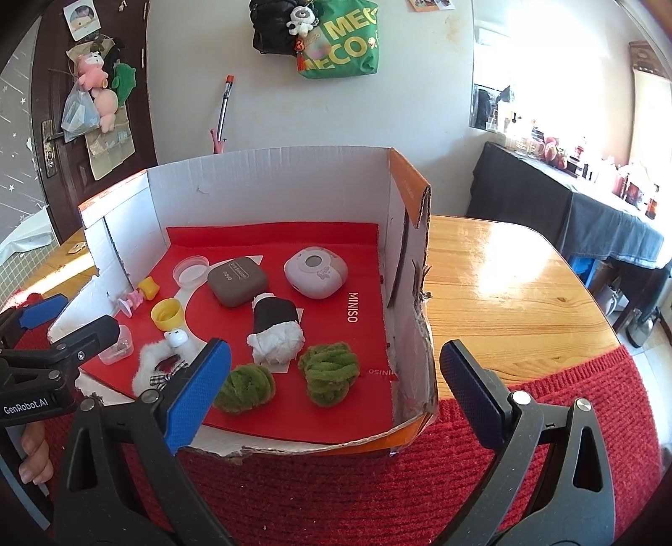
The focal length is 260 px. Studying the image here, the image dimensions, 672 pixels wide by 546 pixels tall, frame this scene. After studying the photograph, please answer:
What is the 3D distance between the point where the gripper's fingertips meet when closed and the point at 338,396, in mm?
30

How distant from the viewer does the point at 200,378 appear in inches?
3.07

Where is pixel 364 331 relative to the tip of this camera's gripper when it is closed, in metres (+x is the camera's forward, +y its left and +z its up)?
(0.049, -0.020, -0.006)

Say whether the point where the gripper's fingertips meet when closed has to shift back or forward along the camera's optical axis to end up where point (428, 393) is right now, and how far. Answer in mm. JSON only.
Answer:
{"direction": "back", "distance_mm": 39}

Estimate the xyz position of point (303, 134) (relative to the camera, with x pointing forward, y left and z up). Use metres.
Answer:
(1.081, 0.140, 0.630)

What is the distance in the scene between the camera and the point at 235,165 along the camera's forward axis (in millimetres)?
217

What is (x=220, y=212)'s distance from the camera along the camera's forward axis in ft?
0.786

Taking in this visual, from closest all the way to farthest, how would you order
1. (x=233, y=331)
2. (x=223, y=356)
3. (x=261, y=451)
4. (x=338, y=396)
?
(x=261, y=451) < (x=223, y=356) < (x=338, y=396) < (x=233, y=331)

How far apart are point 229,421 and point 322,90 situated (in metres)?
1.217

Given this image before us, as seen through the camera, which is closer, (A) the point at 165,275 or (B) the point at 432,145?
(A) the point at 165,275

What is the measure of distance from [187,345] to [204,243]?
13.8cm

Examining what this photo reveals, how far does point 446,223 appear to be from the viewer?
0.338 meters

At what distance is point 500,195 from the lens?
0.832 m

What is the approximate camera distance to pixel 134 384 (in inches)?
4.62

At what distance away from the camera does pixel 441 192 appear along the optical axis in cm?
113.5

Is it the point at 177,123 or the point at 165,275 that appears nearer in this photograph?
the point at 165,275

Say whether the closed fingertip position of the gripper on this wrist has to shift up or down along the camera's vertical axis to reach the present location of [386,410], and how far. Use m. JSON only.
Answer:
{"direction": "down", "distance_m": 0.041}

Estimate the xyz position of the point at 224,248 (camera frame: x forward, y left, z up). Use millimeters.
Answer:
(256, 115, 23)

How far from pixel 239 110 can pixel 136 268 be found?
116.8cm

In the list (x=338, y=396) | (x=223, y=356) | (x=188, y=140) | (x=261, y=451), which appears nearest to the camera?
(x=261, y=451)

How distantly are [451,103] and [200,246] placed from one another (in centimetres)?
116.8

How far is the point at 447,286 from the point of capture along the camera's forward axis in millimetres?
232

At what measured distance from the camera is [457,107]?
0.896 metres

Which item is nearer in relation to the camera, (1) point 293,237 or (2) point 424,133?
(1) point 293,237

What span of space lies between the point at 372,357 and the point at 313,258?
3.71 inches

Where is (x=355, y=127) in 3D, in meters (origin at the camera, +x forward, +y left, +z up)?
(1.031, -0.098, 0.638)

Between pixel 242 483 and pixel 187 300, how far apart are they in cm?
15.7
